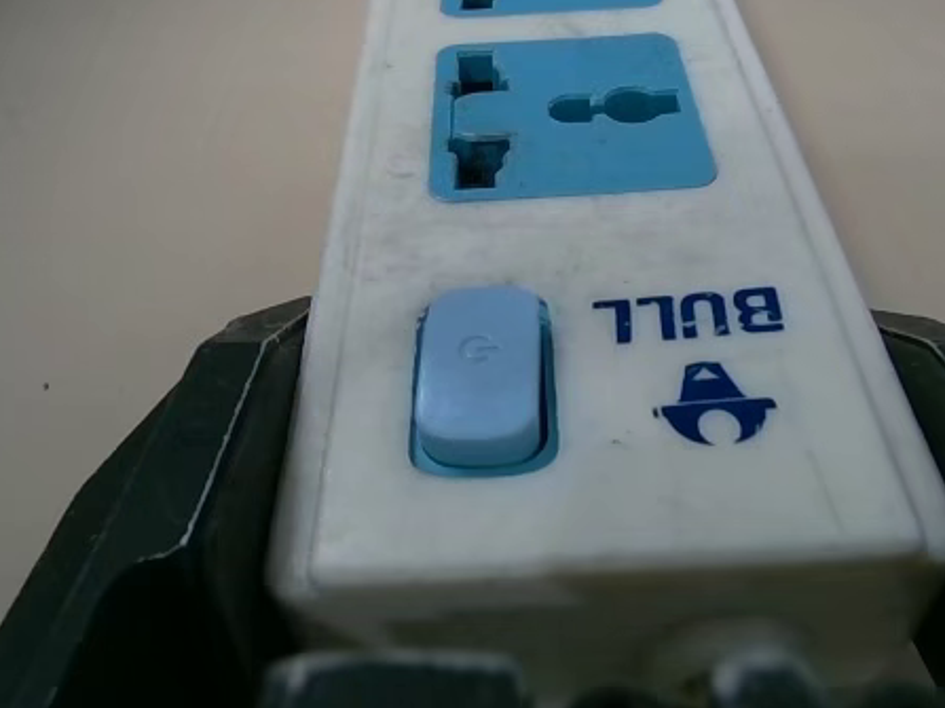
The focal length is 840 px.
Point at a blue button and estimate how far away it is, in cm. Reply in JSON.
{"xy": [476, 385], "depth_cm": 6.8}
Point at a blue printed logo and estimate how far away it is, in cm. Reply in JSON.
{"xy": [707, 385], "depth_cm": 6.9}
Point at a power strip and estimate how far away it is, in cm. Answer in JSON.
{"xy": [609, 442], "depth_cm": 6.7}
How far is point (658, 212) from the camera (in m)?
0.084
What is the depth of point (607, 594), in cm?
6.2
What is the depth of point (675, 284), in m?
0.077
